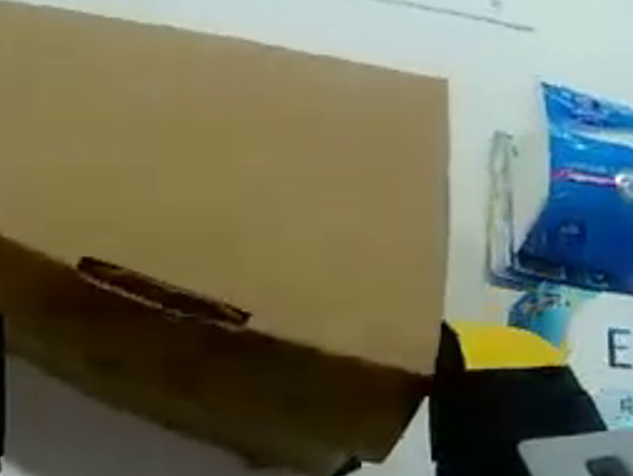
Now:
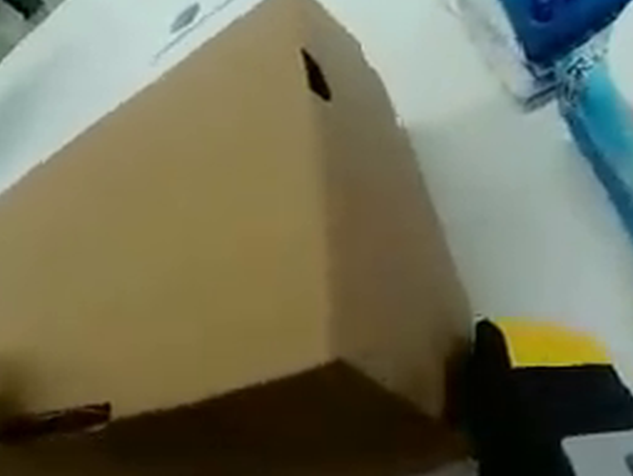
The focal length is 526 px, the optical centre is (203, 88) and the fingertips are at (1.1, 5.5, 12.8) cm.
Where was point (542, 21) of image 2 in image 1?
[548, 241]
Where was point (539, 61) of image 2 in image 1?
[522, 259]
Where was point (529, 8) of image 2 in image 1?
[549, 228]
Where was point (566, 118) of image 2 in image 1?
[517, 317]
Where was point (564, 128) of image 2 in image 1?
[507, 318]
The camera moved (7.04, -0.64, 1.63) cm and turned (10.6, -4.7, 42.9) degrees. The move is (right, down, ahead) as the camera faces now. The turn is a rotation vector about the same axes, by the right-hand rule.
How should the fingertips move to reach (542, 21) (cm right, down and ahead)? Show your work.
Match in image 1: (548, 241)
Lens distortion: too large to triangulate
Depth ≈ 16.9 cm
Right of the camera ≈ 12.9 cm
Down from the camera ≈ -2.6 cm
Offset = (right, down, depth) - fingertips = (12.9, -2.6, 16.9) - (1.1, 5.5, 12.8) = (11.8, -8.1, 4.1) cm
Is that point where the fingertips would close? no
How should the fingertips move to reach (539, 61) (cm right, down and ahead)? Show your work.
Match in image 1: (522, 259)
Lens distortion: too large to triangulate
Depth ≈ 17.9 cm
Right of the camera ≈ 13.4 cm
Down from the camera ≈ -1.1 cm
Offset = (right, down, depth) - fingertips = (13.4, -1.1, 17.9) - (1.1, 5.5, 12.8) = (12.3, -6.6, 5.1) cm
Is that point where the fingertips would close? no
